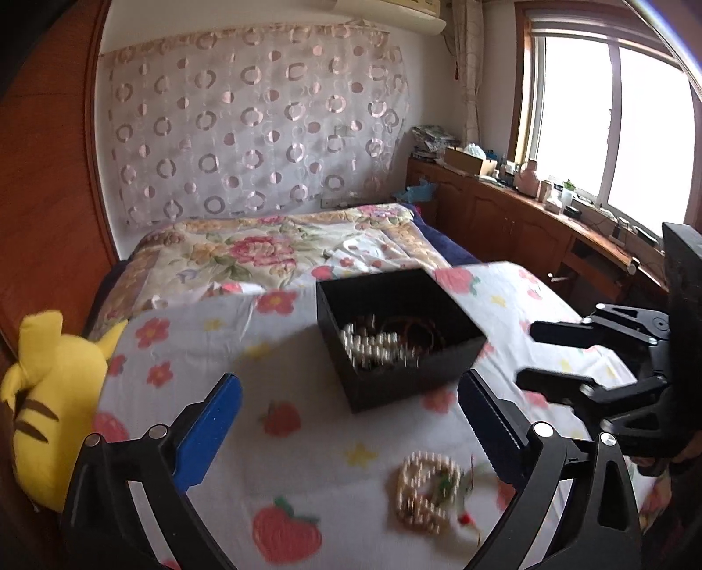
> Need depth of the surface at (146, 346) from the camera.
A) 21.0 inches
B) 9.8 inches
B)
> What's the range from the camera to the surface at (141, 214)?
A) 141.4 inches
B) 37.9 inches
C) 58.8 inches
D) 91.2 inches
C)
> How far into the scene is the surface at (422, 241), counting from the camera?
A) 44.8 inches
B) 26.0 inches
A)
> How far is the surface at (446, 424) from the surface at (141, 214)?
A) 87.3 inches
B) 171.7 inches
A)
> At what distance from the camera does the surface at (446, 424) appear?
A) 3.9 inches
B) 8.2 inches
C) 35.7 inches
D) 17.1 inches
B)
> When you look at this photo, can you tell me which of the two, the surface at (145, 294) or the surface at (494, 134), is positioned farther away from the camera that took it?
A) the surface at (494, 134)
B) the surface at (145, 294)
A)
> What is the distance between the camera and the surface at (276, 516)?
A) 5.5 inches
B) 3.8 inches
A)
